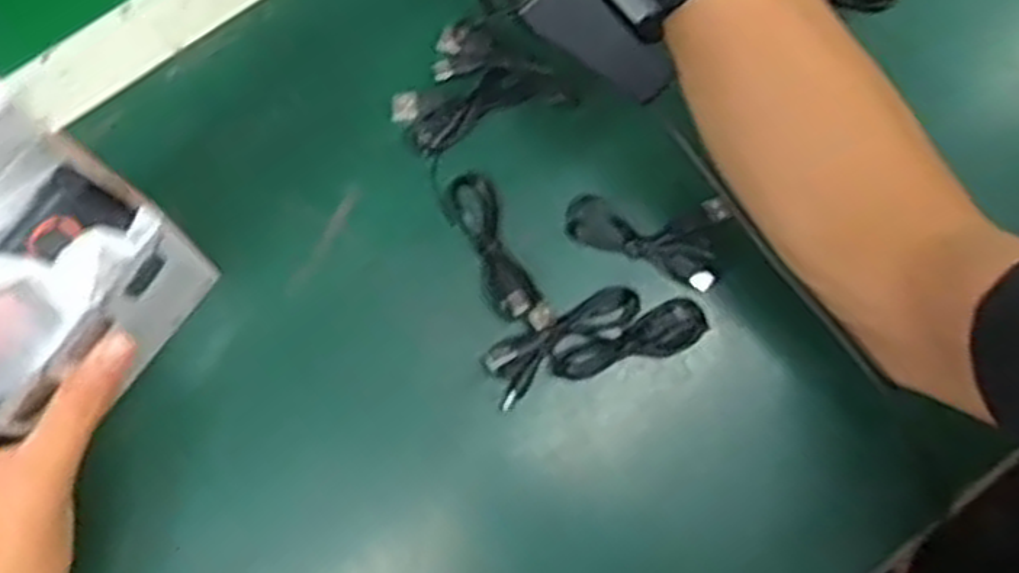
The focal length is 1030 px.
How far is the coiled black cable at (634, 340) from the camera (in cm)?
47.9
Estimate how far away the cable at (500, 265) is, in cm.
48.7
